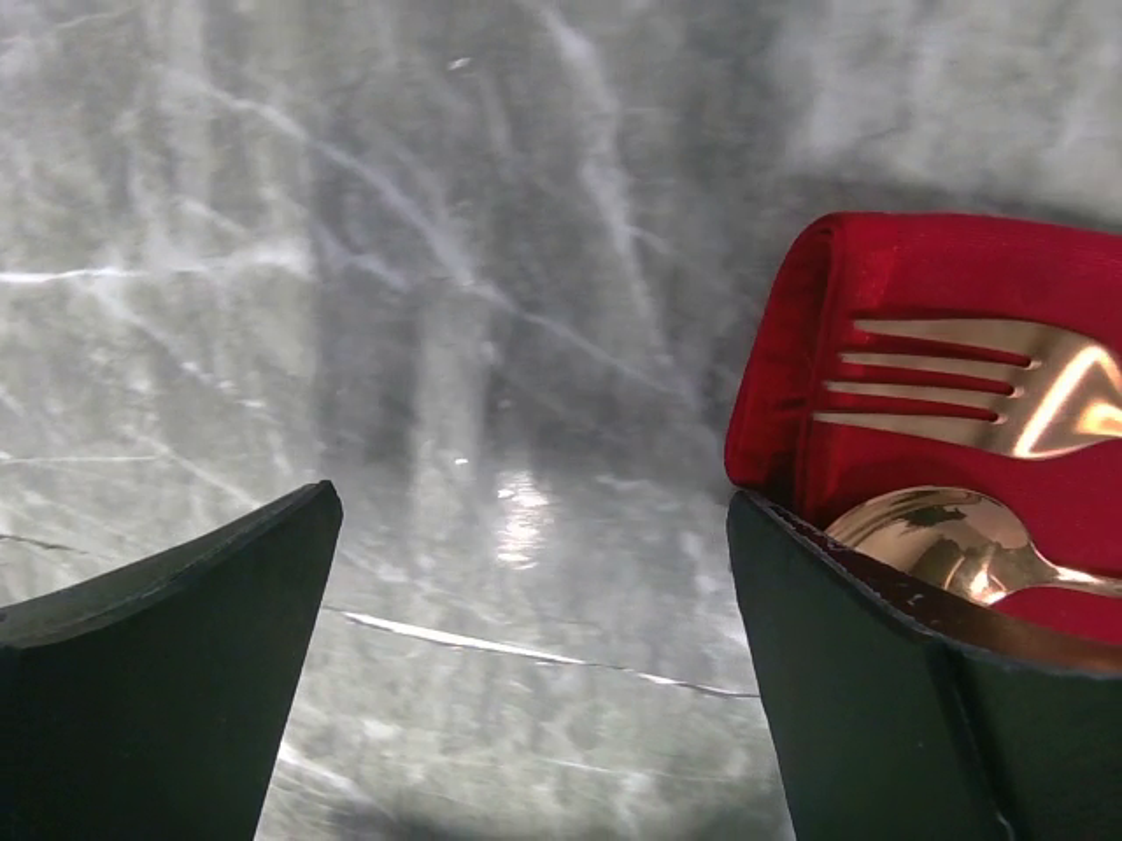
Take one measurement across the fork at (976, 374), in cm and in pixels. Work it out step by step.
True size ≈ 2.5 cm
Edges: (963, 446), (987, 319)
Size in pixels = √((987 − 963)² + (446 − 319)²) = 129 px
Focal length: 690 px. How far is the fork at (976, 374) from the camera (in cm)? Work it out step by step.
Depth = focal length × true size ÷ size in pixels = 690 × 2.5 ÷ 129 = 13.4 cm
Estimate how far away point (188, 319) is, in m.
0.154
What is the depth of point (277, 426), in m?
0.161
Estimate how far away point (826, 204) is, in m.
0.131
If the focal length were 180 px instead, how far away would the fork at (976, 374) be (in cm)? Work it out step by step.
Depth = focal length × true size ÷ size in pixels = 180 × 2.5 ÷ 129 = 3.5 cm
